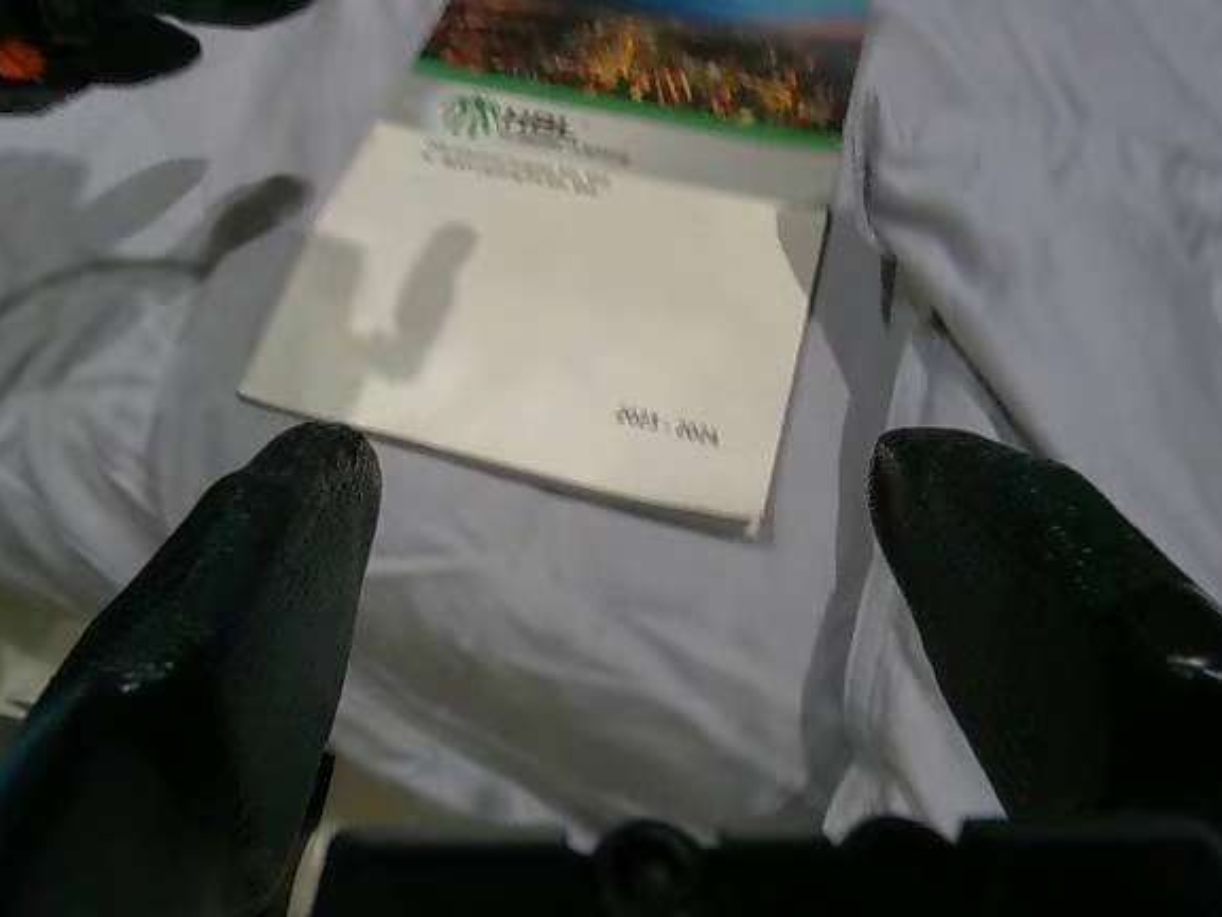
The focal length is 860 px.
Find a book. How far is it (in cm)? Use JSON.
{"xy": [556, 270], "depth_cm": 33.1}
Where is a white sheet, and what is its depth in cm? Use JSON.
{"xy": [580, 663], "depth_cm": 27.8}
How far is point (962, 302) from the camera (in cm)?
25.8
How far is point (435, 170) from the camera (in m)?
0.359
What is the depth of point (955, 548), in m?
0.086
